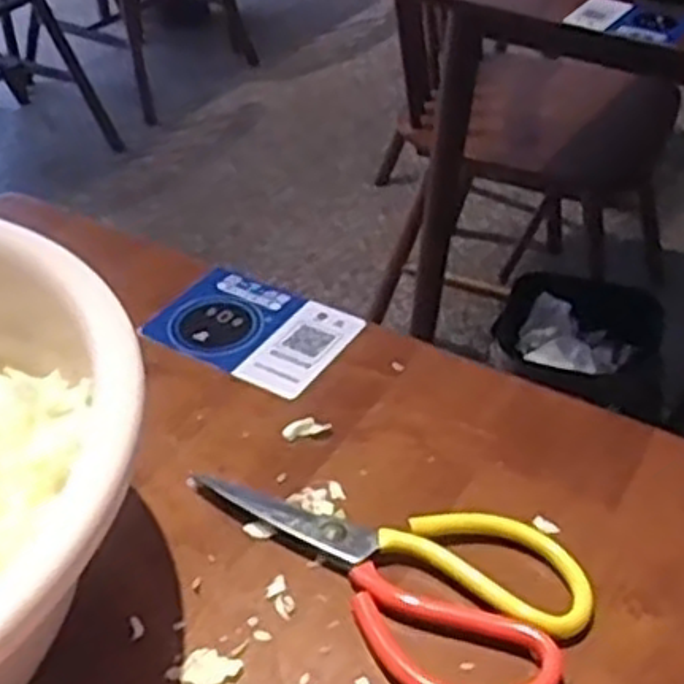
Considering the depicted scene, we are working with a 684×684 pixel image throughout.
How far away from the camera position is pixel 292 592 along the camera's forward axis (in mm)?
476

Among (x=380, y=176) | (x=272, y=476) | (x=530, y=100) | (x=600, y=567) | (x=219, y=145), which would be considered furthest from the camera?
(x=219, y=145)

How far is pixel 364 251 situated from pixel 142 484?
1.717 meters

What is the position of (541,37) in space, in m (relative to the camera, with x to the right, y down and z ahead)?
(0.240, -0.366, 1.156)

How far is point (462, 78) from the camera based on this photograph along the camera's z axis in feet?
4.290

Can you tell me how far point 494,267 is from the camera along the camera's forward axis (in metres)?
2.122

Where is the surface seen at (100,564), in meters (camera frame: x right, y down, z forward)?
(-0.122, 0.112, 0.494)

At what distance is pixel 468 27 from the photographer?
1.229m

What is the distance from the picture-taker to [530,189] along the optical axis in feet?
6.845

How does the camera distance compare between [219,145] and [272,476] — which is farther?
[219,145]

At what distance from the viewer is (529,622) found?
1.486 ft

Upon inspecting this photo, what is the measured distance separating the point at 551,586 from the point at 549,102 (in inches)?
48.68

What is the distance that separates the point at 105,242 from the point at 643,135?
131.4cm

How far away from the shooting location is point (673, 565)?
486 millimetres

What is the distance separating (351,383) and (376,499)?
0.095 meters

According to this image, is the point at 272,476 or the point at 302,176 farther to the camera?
the point at 302,176

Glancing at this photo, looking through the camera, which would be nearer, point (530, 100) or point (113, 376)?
point (113, 376)

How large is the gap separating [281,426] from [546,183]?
4.914ft

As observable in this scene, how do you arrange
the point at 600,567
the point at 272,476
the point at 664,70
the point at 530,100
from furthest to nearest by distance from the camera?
the point at 530,100, the point at 664,70, the point at 272,476, the point at 600,567

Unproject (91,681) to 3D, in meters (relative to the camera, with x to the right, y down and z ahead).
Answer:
(-0.113, 0.153, 0.440)

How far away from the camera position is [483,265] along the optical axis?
2.132 m

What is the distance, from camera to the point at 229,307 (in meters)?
0.653

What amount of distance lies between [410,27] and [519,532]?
3.510ft
